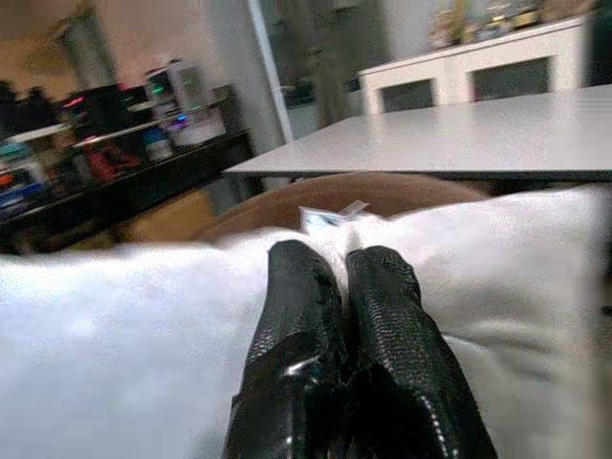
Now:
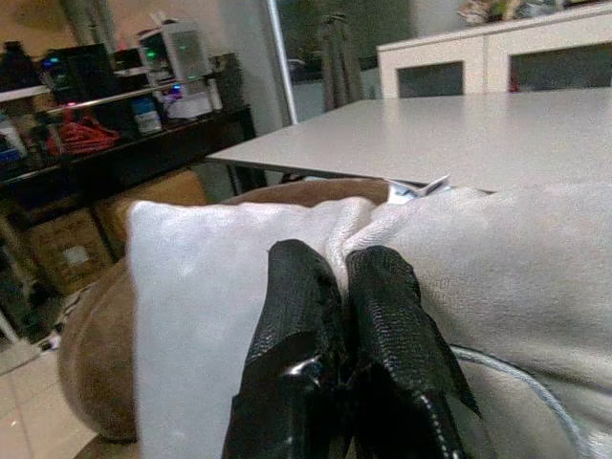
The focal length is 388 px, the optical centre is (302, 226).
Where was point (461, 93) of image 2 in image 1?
[433, 105]
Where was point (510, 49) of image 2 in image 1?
[470, 66]
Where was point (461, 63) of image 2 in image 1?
[430, 81]
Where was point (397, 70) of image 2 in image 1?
[377, 90]
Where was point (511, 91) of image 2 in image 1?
[474, 100]
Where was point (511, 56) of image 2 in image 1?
[472, 72]
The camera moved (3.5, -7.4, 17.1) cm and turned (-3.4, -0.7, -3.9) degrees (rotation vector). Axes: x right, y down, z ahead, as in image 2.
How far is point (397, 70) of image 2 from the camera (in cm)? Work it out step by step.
Match in image 1: (377, 90)
Lens distortion: small
Without the rotation = (377, 90) rotated by (3.4, 0.7, 3.9) degrees = (394, 69)
Parallax in x = 394 - 397 = -3 px, too small to triangulate
Depth ≈ 123.1 cm
